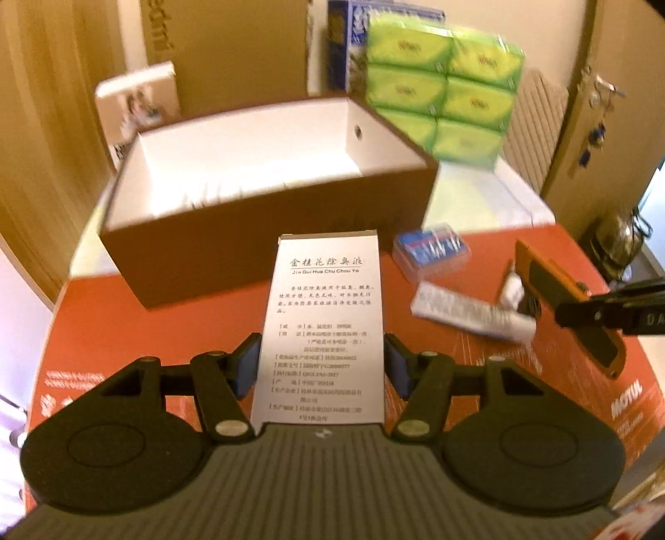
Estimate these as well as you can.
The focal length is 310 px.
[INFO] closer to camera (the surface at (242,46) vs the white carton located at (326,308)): white carton located at (326,308)
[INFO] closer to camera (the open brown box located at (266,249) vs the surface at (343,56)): open brown box located at (266,249)
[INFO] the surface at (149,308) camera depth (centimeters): 30
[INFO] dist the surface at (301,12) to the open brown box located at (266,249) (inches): 17
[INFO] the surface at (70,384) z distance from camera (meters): 0.23
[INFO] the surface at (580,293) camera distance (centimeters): 17
